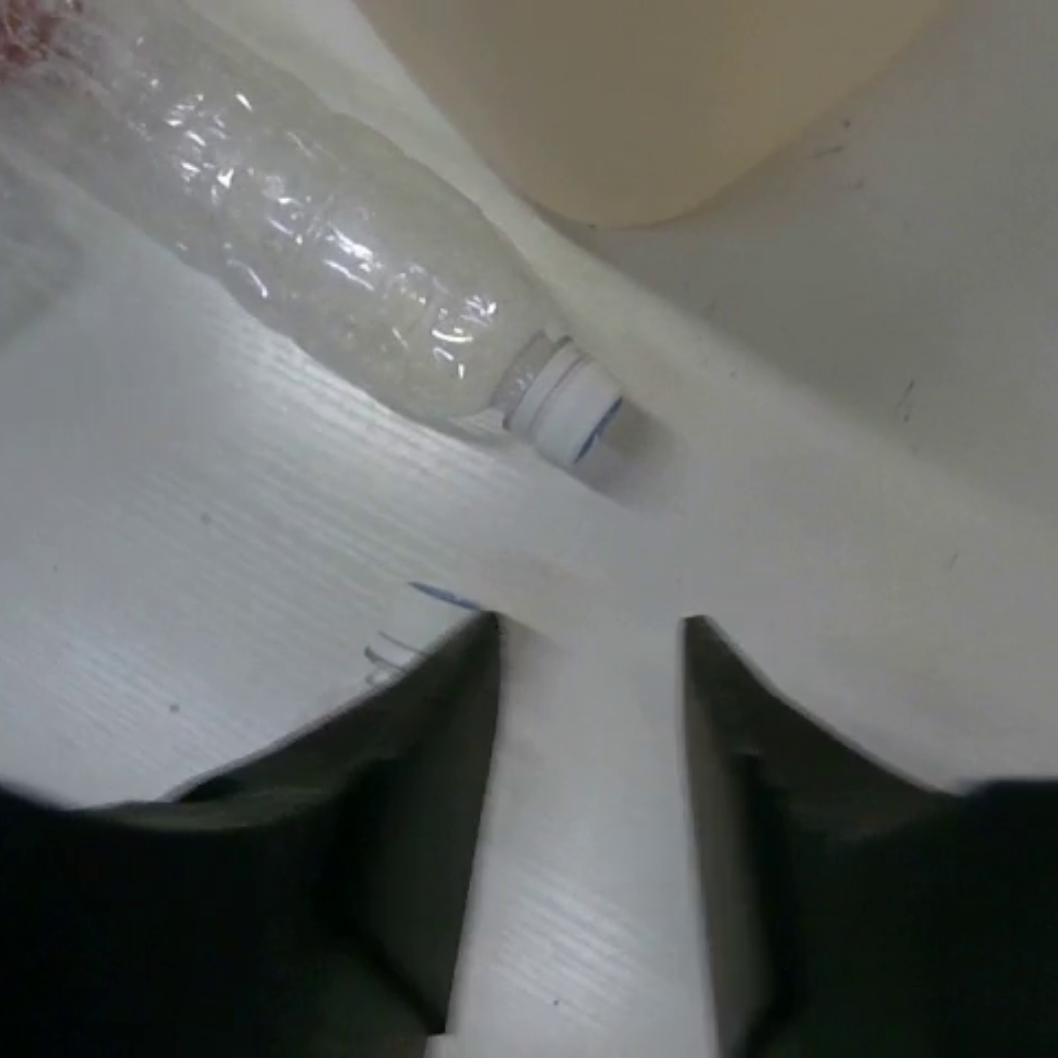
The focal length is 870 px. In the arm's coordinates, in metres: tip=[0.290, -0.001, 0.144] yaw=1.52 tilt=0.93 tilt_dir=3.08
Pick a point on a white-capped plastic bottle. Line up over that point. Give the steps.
White-capped plastic bottle: pixel (342, 243)
Spot straight below the gripper: (602, 606)
Offset right in the image ≈ -0.086 m
Offset up in the image ≈ 0.118 m
Image right, in the arm's axes = (cos(yaw), sin(yaw)) = (cos(1.52), sin(1.52)) = (0.051, 0.999)
Image up, in the arm's axes = (-sin(yaw), cos(yaw)) = (-0.999, 0.051)
Move = offset right · image right + offset up · image up = -0.086 · (0.051, 0.999) + 0.118 · (-0.999, 0.051) = (-0.122, -0.080) m
Target = tip + move = (0.290, -0.001) + (-0.122, -0.080) = (0.168, -0.081) m
Distance to move = √((-0.122)² + (-0.080)²) = 0.146 m
Lined up to begin with (within 0.02 m)? 0.146 ≥ 0.02, so no
